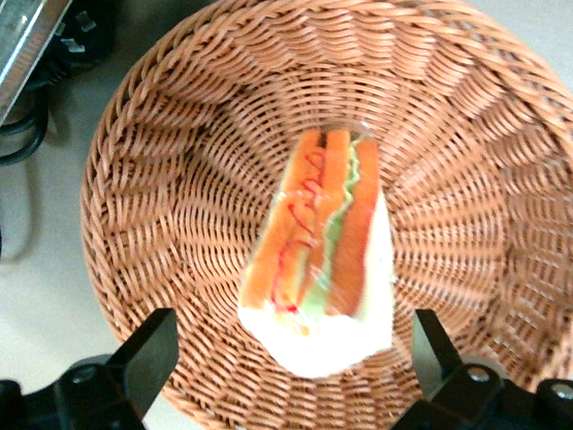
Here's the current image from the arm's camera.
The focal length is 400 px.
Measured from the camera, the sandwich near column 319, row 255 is 15.7 centimeters away.
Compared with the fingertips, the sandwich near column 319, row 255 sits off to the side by 0.9 centimeters right.
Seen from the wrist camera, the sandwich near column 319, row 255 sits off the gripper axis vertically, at 2.6 centimeters up.
